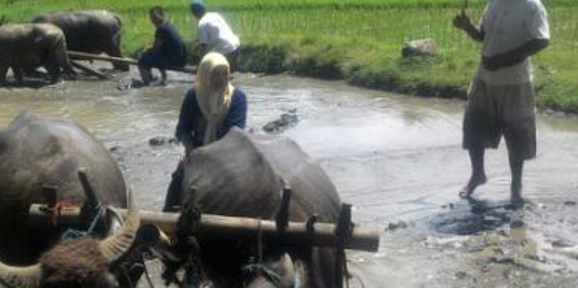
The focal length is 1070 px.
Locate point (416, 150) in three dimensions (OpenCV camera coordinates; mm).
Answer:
(1200, 66, 10133)

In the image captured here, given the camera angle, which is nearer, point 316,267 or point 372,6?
point 316,267

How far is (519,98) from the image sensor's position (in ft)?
25.9

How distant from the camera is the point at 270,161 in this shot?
17.3 feet

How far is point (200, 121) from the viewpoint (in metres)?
6.73

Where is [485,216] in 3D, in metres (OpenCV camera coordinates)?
(1.47, 0.54, 8.04)

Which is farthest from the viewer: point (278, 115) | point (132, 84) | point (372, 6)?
point (372, 6)

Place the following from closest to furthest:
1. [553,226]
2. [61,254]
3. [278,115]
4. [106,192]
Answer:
[61,254] → [106,192] → [553,226] → [278,115]

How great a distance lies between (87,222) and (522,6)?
391 cm

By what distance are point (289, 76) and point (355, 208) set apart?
6086 millimetres

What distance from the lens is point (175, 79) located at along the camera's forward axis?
14.9 m

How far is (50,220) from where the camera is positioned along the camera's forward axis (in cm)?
503

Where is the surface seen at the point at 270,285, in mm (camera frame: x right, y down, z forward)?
(-75, 566, 4264)

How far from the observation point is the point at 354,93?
1303 cm

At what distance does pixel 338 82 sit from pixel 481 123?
575 centimetres

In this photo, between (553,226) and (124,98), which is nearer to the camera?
(553,226)

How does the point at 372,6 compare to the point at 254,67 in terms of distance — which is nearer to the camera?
the point at 254,67

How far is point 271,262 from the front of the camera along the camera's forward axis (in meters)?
4.52

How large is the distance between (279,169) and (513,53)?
10.0ft

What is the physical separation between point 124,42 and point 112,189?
11.8m

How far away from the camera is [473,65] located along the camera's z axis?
41.6 ft

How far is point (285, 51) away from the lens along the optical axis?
48.5 feet

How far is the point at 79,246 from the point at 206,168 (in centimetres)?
110
